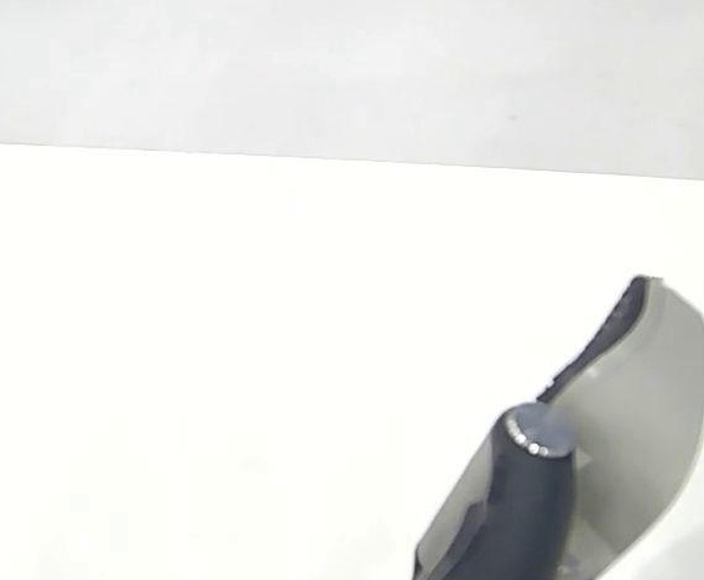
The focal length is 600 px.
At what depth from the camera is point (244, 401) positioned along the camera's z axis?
38.9 cm

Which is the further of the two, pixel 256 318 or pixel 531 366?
pixel 256 318

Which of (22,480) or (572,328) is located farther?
(22,480)

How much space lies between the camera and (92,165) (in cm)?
56.3

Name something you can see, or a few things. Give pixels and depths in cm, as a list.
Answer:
- white table [260,219]: 44.0 cm

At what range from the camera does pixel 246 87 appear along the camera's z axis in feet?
4.89

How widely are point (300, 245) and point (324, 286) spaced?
4.0 cm

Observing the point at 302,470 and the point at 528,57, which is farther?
the point at 528,57

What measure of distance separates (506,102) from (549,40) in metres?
0.15

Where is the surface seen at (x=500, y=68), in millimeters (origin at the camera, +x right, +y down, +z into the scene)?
(285, -436, 1191)

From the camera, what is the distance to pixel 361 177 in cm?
41.4

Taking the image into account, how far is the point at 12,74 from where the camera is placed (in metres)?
2.09

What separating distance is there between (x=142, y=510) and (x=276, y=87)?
1.25 metres

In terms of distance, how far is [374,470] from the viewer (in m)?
0.34

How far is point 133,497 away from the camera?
39.5 cm

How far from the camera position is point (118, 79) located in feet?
5.76

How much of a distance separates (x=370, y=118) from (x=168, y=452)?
1.02 metres

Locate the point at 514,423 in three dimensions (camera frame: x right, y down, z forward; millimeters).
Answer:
(21, 18, 84)
